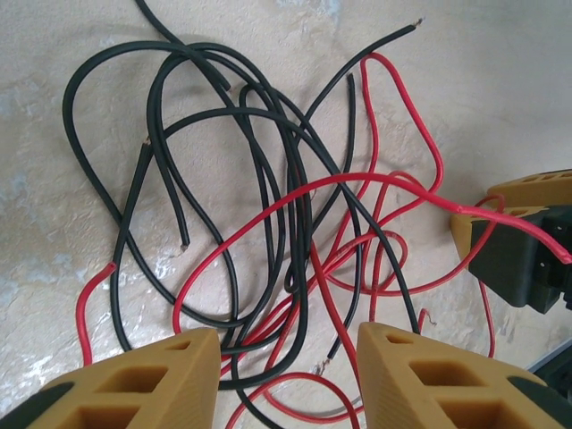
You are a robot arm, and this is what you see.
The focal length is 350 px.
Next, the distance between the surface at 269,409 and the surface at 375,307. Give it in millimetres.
88
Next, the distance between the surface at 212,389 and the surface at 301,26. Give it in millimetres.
170
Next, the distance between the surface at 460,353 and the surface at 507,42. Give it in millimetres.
292
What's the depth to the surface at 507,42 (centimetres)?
27.1
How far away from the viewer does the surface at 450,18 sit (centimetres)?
23.5
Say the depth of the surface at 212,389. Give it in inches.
3.4
